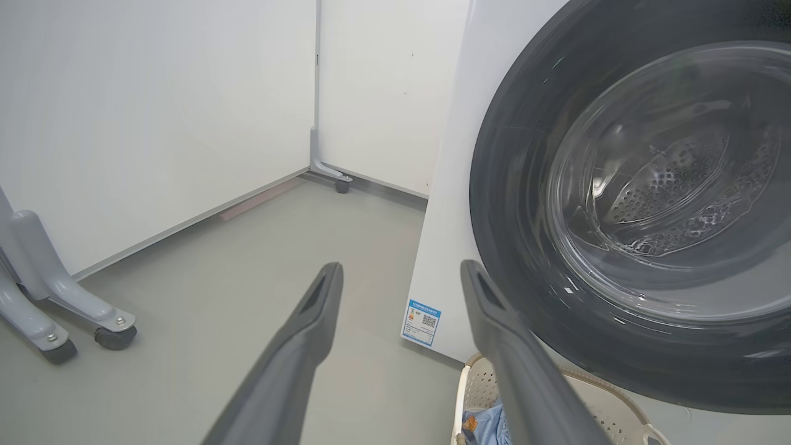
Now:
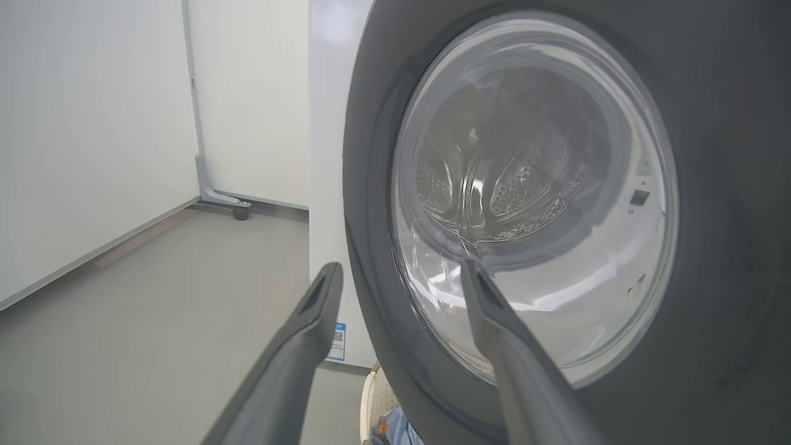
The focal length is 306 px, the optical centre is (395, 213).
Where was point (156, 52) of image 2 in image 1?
[290, 30]
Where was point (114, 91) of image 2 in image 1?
[254, 65]
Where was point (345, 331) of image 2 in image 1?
[439, 318]
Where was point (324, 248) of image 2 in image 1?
[439, 237]
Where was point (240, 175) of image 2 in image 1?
[346, 152]
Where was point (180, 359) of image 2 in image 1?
[287, 311]
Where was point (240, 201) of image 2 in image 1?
[342, 175]
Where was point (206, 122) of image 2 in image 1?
[323, 99]
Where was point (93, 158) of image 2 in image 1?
[232, 124]
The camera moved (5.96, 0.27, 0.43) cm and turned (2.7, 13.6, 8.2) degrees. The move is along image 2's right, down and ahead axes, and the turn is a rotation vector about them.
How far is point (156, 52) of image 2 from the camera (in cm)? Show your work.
Match in image 1: (290, 30)
Lens distortion: too large to triangulate
Depth by eye ≈ 69.5 cm
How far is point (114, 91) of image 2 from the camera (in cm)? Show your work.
Match in image 1: (254, 65)
Lens distortion: too large to triangulate
Depth by eye ≈ 62.4 cm
